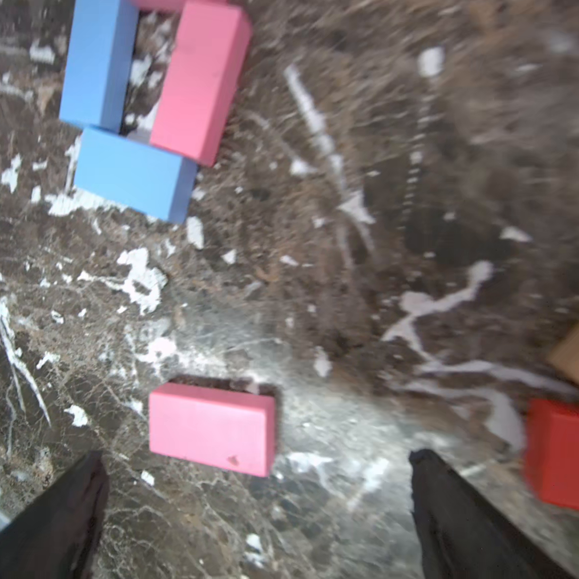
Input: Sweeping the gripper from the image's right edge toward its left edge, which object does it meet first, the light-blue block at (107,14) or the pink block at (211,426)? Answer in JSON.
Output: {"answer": "the pink block"}
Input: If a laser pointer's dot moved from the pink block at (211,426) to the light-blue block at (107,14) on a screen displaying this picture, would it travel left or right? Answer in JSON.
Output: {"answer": "left"}
